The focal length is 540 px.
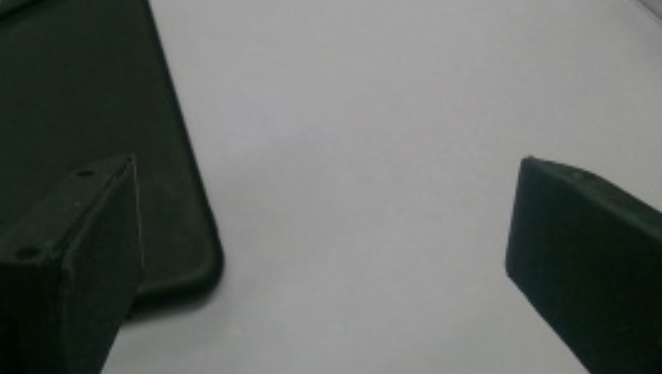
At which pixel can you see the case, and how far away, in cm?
[43,95], 15.8 cm

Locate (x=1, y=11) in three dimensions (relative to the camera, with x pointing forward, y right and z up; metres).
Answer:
(0.164, -0.108, 0.058)

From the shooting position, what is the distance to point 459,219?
8.30 inches

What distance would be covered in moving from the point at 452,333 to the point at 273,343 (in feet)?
0.206

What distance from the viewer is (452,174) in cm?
22.0

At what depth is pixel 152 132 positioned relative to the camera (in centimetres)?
16.7

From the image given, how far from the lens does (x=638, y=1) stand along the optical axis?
0.340 metres

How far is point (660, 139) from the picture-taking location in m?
0.281

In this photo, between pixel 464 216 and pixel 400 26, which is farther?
pixel 400 26

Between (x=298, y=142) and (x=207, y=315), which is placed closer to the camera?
(x=207, y=315)

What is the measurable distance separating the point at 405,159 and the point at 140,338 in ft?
0.391

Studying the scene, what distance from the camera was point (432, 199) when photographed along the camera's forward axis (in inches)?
8.28

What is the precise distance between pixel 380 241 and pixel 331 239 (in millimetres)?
19

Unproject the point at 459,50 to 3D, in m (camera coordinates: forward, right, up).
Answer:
(0.259, 0.059, 0.064)

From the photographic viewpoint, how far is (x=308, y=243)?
0.181 m

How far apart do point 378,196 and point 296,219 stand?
0.035 m

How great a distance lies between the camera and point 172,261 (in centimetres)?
15.1

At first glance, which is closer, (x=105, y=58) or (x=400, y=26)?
(x=105, y=58)
